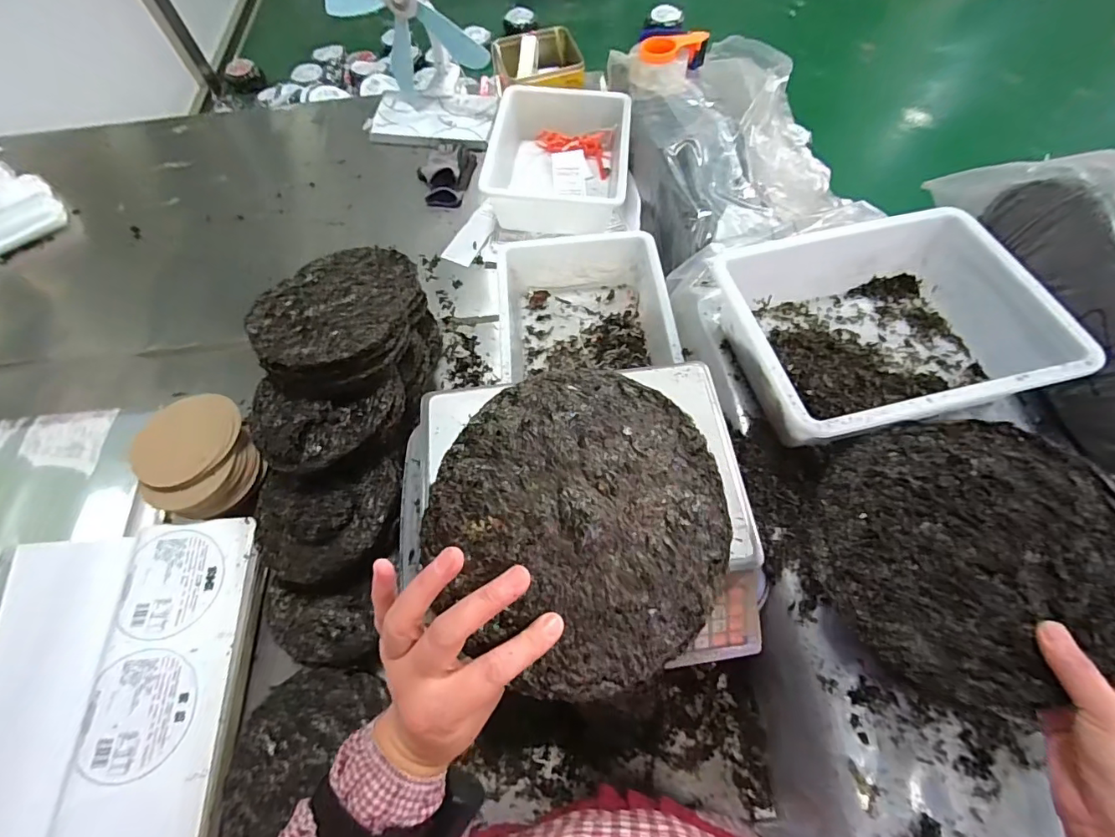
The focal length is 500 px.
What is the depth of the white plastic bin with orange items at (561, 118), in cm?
107.0
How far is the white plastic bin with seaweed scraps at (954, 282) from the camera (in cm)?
64.3
